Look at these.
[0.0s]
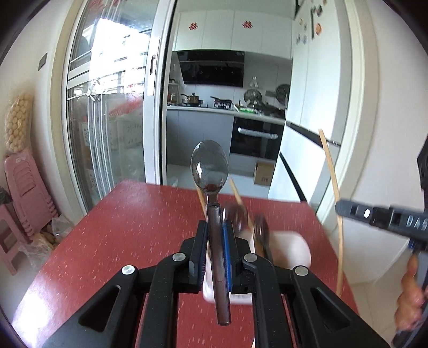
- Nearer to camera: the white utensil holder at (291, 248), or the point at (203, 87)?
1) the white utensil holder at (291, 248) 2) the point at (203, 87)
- 1) the white utensil holder at (291, 248)
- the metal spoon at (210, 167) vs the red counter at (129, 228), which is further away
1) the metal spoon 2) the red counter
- 2) the red counter
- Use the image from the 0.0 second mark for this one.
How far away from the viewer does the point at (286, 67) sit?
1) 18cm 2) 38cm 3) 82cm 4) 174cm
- 4) 174cm
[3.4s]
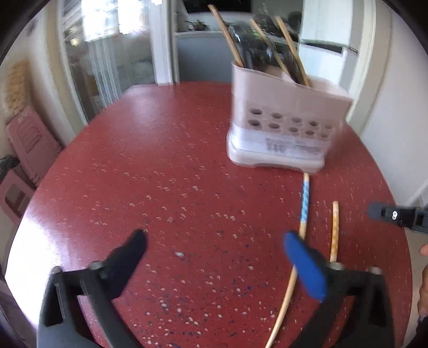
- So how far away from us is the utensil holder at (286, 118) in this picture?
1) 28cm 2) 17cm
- 2) 17cm
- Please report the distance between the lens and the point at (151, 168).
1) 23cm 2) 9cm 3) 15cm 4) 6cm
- 1) 23cm
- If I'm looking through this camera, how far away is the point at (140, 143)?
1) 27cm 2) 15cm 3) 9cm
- 1) 27cm
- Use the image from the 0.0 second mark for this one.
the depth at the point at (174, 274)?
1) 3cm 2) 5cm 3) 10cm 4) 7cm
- 4) 7cm
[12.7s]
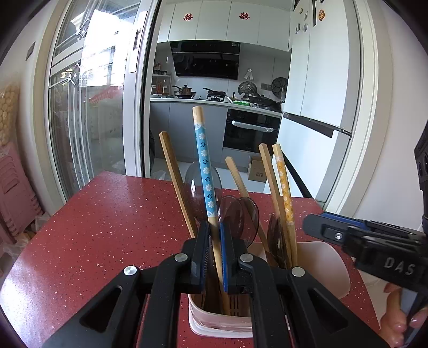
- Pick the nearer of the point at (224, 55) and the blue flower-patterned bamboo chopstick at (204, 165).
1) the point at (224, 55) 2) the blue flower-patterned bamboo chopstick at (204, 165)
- 2) the blue flower-patterned bamboo chopstick at (204, 165)
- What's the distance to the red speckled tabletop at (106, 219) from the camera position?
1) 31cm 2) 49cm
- 1) 31cm
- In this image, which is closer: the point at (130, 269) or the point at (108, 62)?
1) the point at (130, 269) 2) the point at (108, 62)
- 1) the point at (130, 269)
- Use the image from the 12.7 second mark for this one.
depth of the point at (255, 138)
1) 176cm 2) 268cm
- 1) 176cm
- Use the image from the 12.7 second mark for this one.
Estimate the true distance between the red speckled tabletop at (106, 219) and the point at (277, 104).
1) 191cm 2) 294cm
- 1) 191cm
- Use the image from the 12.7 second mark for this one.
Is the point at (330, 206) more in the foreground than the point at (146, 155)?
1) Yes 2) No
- 1) Yes
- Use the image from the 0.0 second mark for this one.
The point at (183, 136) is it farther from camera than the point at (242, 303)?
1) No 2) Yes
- 2) Yes
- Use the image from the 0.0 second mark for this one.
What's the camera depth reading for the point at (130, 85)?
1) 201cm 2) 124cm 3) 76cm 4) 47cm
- 4) 47cm
